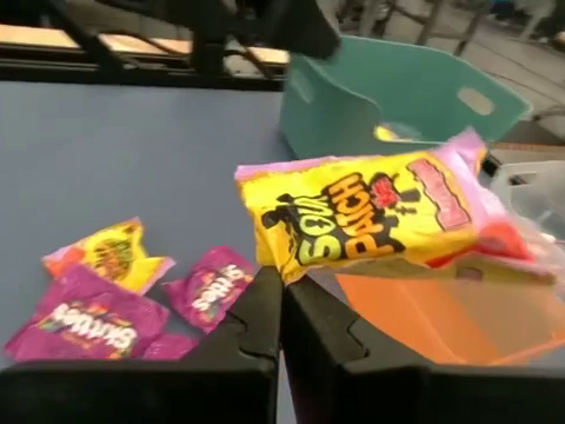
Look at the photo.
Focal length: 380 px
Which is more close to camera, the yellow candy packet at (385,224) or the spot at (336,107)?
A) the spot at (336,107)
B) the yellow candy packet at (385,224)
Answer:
B
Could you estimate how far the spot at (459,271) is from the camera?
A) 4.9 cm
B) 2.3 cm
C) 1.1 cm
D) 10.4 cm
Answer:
D
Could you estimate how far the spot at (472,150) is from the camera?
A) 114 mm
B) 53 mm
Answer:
A
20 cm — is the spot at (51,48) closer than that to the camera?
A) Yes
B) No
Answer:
B
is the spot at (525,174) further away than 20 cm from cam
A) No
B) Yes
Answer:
B
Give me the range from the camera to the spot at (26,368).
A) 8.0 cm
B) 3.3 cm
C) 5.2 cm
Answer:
B
